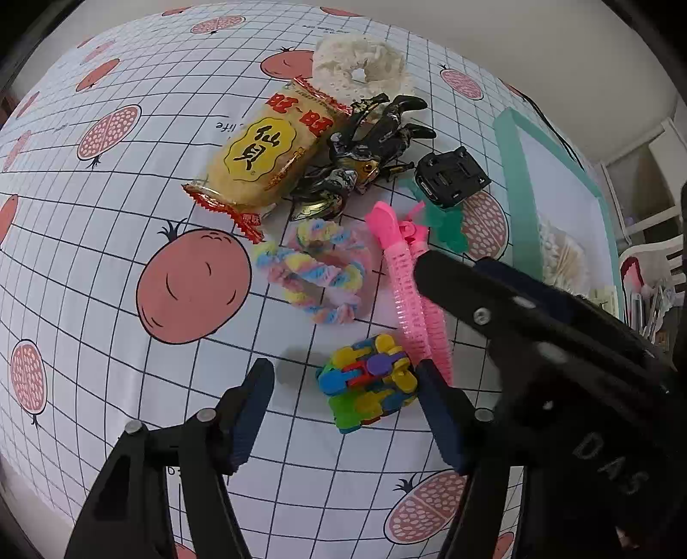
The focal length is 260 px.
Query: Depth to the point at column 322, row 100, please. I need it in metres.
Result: about 0.122 m
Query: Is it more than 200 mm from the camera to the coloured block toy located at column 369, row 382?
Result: no
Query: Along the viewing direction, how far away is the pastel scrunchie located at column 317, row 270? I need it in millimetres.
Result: about 111 mm
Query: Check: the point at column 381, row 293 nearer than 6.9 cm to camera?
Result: no
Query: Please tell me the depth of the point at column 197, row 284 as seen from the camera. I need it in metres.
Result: about 0.127 m
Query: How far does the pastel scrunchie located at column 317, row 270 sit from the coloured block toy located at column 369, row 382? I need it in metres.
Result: about 0.053 m
